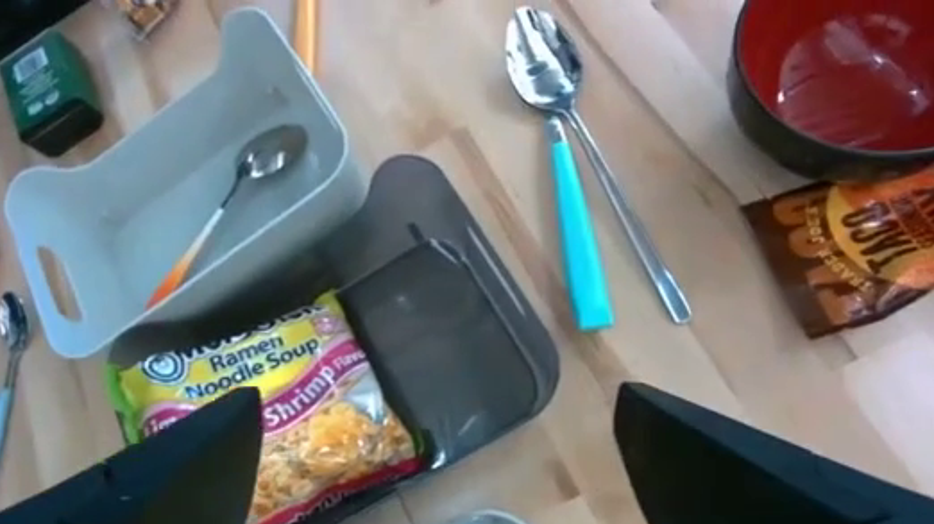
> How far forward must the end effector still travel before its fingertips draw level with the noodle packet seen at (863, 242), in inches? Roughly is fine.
around 7 inches
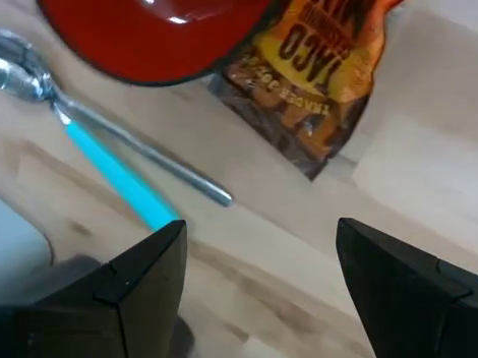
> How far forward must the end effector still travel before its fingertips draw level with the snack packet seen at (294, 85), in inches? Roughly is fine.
around 3 inches
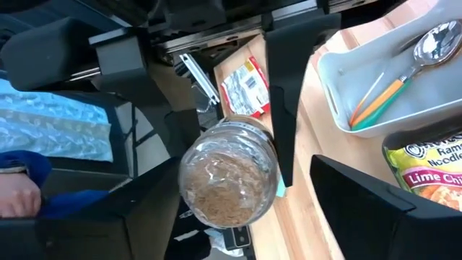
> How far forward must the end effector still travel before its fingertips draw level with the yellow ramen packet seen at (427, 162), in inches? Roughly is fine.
around 5 inches
